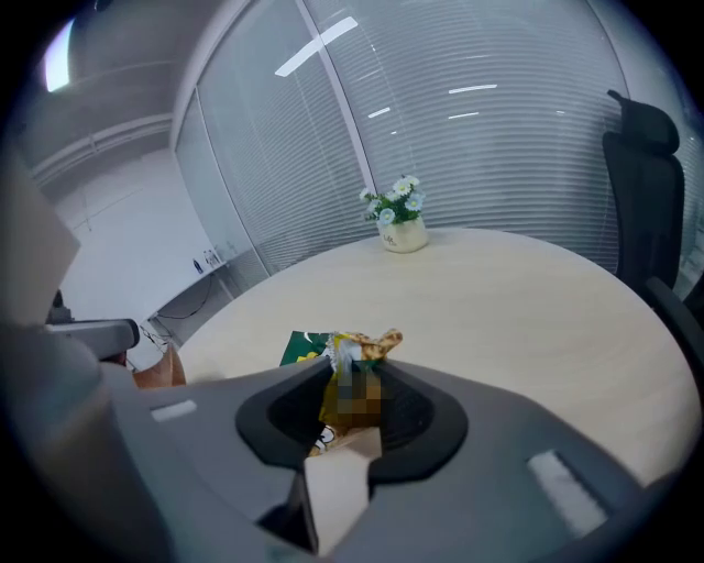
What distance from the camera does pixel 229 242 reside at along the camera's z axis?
55.46 inches

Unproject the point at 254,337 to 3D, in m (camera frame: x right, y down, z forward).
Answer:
(-0.197, 0.118, 0.288)

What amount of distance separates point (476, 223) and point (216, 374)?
0.797 metres

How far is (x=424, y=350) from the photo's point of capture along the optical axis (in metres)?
0.169

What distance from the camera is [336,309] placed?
0.955 feet

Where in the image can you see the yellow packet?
(365, 349)

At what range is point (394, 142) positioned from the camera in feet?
1.529

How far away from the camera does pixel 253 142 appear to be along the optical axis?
2.275 feet

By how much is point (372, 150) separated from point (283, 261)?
89.7cm

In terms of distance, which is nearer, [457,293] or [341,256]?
[457,293]

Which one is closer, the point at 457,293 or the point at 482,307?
the point at 482,307

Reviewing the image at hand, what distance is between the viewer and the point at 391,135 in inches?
17.97

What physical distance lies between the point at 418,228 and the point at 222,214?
163.4cm

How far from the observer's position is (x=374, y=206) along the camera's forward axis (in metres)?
0.387

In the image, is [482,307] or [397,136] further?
[397,136]

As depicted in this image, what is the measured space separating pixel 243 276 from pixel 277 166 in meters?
1.381

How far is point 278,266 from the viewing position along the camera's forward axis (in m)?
1.180

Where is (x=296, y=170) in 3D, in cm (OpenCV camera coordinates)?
(-27.8, -50.8, 69.4)
